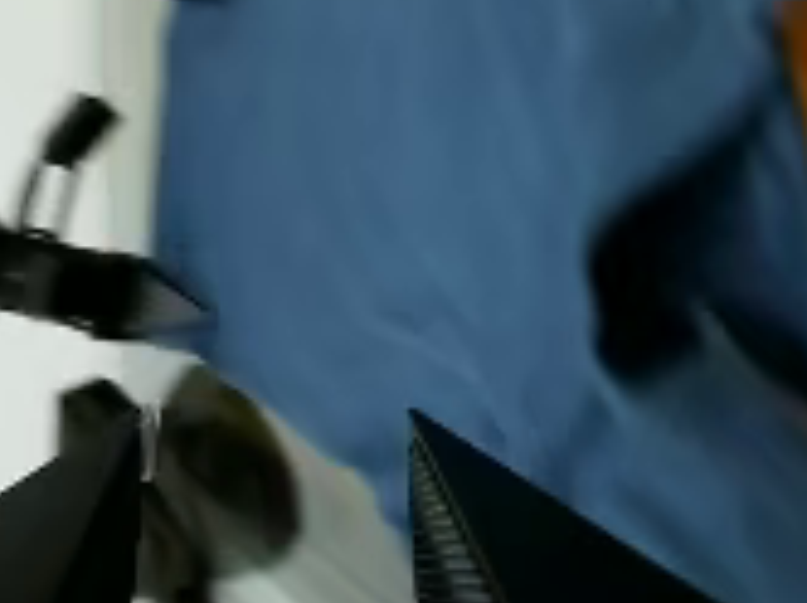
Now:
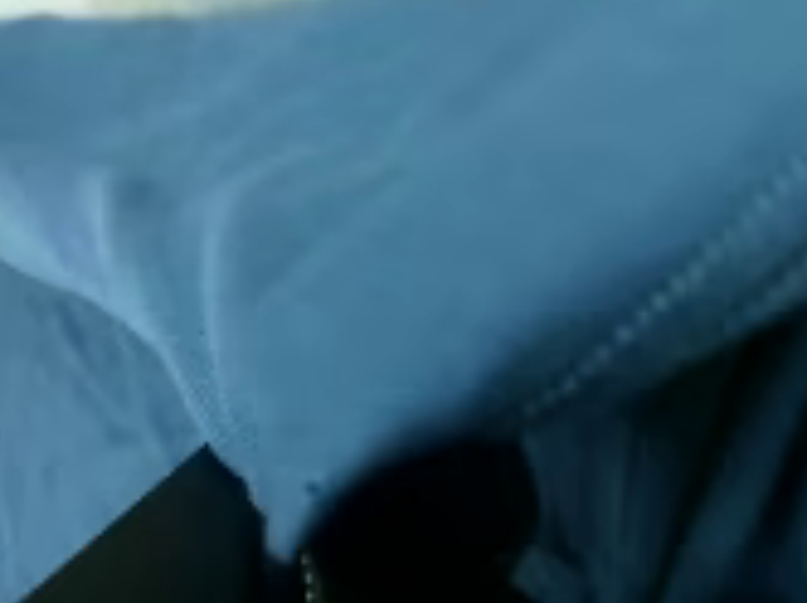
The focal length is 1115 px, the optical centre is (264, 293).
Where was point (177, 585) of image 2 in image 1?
on the gripper
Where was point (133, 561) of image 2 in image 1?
on the gripper
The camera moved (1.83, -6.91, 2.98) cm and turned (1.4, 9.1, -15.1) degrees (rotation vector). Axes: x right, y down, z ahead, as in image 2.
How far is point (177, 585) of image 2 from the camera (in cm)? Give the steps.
Match in image 1: it moves with the camera, so can't triangulate
Estimated depth ≈ 10.7 cm
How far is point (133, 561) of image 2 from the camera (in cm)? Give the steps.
Match in image 1: it moves with the camera, so can't triangulate
Estimated depth ≈ 11.3 cm
